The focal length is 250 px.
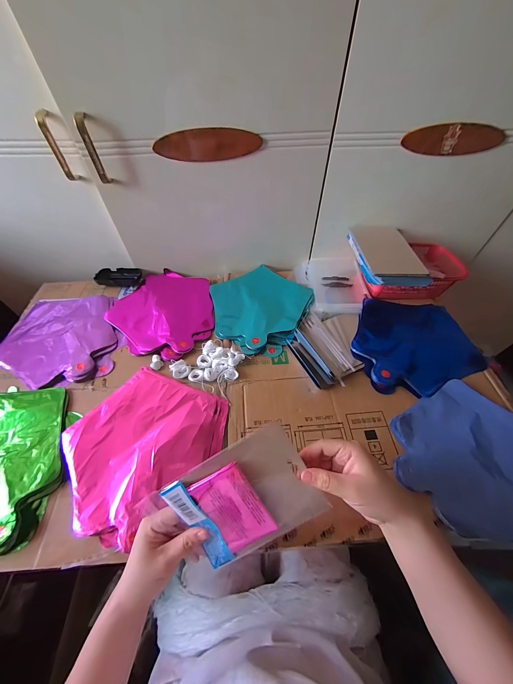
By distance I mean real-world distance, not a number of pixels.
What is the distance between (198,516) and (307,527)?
16.6 cm

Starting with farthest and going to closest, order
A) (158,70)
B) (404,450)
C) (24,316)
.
1. (24,316)
2. (158,70)
3. (404,450)

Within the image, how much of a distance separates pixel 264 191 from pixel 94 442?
640mm

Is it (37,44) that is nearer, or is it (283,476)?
(283,476)

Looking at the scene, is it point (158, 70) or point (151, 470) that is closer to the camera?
point (151, 470)

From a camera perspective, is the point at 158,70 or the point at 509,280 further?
the point at 509,280

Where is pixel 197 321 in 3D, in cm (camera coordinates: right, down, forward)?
(-13.3, -4.6, 56.6)

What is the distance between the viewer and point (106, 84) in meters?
0.46

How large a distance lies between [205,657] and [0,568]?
11.96 inches

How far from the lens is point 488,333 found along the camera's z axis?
1090 millimetres

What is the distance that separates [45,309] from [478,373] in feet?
3.12

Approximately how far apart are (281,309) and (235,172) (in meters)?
0.34

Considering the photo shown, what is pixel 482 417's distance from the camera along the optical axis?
17.21 inches

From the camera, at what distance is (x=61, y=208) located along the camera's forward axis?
970 mm

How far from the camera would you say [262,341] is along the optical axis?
51.2 centimetres

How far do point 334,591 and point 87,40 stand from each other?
98.2 cm

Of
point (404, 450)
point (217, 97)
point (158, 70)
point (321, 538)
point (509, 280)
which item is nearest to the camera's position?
point (321, 538)

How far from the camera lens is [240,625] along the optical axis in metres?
0.37

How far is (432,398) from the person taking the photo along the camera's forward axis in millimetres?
450

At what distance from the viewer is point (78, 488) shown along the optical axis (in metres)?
0.37

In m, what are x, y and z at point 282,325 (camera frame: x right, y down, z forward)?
(0.055, -0.036, 0.540)

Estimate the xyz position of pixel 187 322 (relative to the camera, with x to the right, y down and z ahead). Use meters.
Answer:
(-0.152, -0.042, 0.560)

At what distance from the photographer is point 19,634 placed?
2.807 ft
